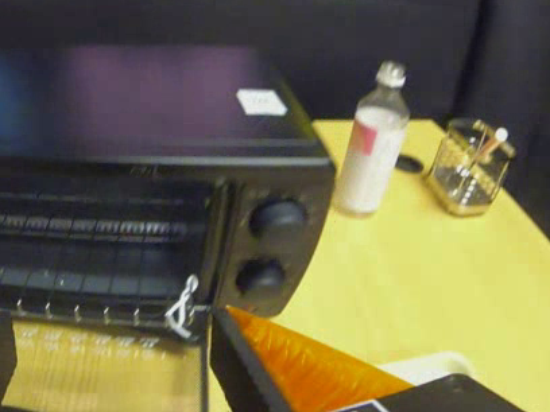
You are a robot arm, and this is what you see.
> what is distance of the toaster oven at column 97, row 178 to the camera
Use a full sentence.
The toaster oven at column 97, row 178 appears at a camera distance of 0.239 m.
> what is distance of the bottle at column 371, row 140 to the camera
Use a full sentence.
The bottle at column 371, row 140 appears at a camera distance of 0.490 m.
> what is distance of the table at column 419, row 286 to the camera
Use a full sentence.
The table at column 419, row 286 appears at a camera distance of 0.453 m.
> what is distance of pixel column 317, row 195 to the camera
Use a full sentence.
Pixel column 317, row 195 appears at a camera distance of 0.295 m.
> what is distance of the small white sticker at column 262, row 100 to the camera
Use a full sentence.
The small white sticker at column 262, row 100 appears at a camera distance of 0.332 m.
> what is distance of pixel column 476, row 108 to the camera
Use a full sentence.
Pixel column 476, row 108 appears at a camera distance of 0.996 m.
